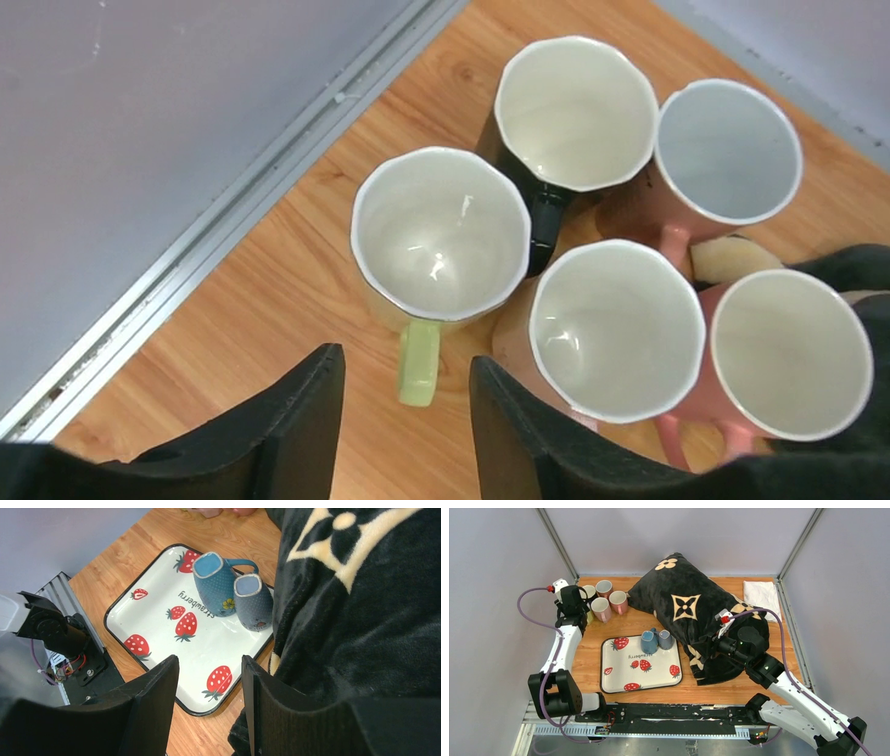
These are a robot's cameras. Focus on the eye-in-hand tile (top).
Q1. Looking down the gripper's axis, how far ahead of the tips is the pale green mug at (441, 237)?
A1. 4.2 inches

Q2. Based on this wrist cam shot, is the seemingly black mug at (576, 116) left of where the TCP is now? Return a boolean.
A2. false

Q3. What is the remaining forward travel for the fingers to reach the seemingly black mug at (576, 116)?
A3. 6.6 inches

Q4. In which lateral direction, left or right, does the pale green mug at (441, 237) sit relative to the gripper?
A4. right

